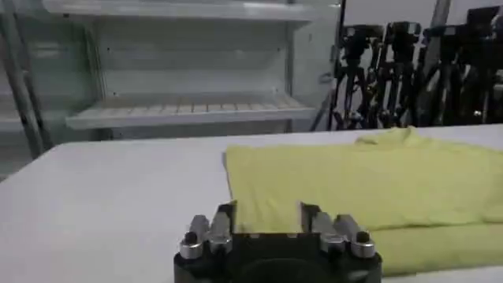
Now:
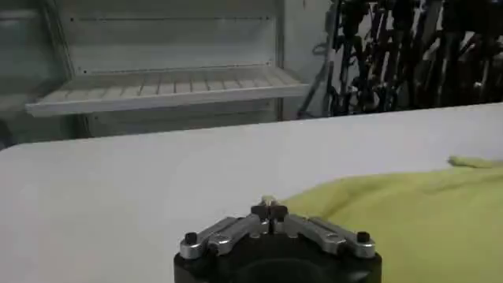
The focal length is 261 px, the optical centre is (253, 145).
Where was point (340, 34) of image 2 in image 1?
[344, 65]
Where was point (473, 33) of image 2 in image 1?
[470, 66]
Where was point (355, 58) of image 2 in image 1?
[357, 87]
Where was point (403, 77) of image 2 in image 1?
[405, 106]
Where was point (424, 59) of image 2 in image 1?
[428, 90]
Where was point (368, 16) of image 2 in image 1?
[369, 50]
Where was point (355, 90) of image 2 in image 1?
[359, 115]
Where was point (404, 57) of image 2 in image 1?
[406, 88]
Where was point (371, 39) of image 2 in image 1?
[372, 70]
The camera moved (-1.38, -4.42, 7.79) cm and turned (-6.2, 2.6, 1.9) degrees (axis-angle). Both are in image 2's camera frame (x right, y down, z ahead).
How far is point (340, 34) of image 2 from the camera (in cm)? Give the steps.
Match in image 1: (344, 65)
Lens distortion: small
Without the rotation = (344, 65) rotated by (6.2, -2.6, -1.9) degrees = (331, 31)
Shift in x = 331 - 340 = -9 px, too small to triangulate
Depth ≈ 109.7 cm
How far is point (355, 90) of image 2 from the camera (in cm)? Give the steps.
Match in image 1: (359, 115)
Lens distortion: small
Without the rotation = (359, 115) rotated by (6.2, -2.6, -1.9) degrees = (346, 83)
Shift in x = 346 - 355 = -9 px, too small to triangulate
Depth ≈ 107.9 cm
